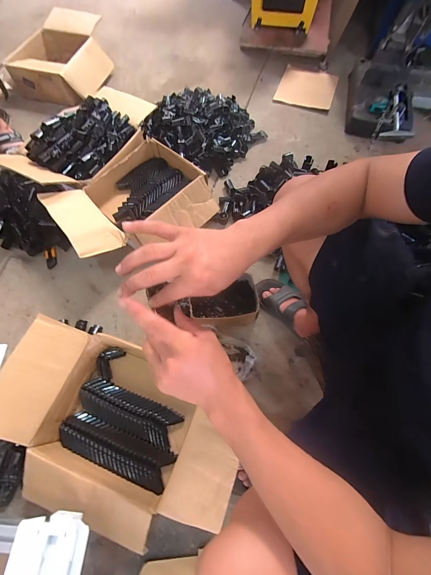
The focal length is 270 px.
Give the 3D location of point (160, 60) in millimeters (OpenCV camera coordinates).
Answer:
(-291, -1199, 1405)

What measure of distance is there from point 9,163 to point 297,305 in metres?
0.980

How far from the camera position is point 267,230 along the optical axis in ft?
1.178

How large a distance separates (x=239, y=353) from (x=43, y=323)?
520mm

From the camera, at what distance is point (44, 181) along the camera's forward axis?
30.86 inches

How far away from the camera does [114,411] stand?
0.695 metres

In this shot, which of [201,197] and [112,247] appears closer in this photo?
[112,247]

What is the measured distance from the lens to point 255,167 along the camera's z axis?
3.521ft

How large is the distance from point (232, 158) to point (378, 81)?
33.00 inches

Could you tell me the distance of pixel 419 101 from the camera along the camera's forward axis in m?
1.281

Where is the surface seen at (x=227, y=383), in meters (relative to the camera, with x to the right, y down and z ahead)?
(0.014, 0.117, 0.327)

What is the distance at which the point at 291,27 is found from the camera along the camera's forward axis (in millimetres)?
1384

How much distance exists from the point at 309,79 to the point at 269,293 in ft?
3.978

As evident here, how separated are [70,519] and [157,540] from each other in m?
0.241

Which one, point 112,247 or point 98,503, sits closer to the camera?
point 98,503

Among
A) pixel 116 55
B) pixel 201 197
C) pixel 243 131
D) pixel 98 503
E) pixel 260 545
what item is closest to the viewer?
pixel 260 545

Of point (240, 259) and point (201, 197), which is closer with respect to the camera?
point (240, 259)

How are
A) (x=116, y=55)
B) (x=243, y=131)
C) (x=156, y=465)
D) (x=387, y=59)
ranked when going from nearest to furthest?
(x=156, y=465)
(x=243, y=131)
(x=387, y=59)
(x=116, y=55)

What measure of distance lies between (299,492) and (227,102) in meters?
1.307

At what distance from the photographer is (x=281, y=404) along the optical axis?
2.408 ft

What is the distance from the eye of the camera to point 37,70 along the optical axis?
1191 millimetres

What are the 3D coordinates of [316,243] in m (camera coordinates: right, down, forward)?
(0.183, -0.079, 0.483)

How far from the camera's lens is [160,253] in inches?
12.51
